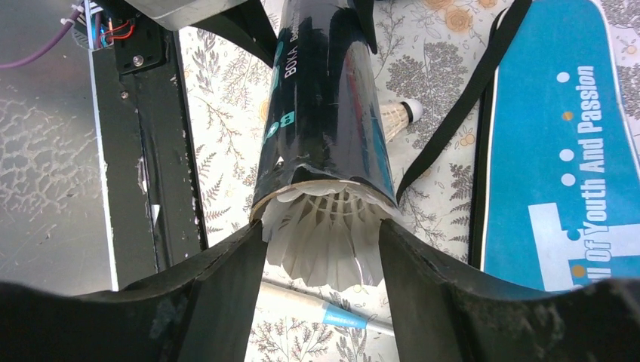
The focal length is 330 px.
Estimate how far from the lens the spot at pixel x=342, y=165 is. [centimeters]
Close to 13.2 centimeters.
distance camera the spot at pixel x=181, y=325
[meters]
Roughly 0.066 meters.
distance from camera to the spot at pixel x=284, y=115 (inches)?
6.1 inches from the camera.
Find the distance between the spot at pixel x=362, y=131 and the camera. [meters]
I'd estimate 0.152 meters.
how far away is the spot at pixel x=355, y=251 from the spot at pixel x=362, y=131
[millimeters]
Roughly 58 millimeters.
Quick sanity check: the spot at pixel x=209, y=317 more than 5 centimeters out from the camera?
yes
